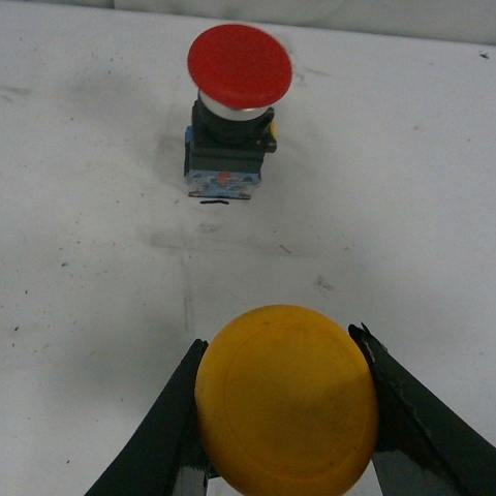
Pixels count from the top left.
The red-capped button at pixel (x=241, y=67) is the target; the vertical direction the yellow button at pixel (x=286, y=402) needs to travel in the image is up.
the yellow button at pixel (x=286, y=402) is the destination; in depth from the camera, the red-capped button at pixel (x=241, y=67) goes closer
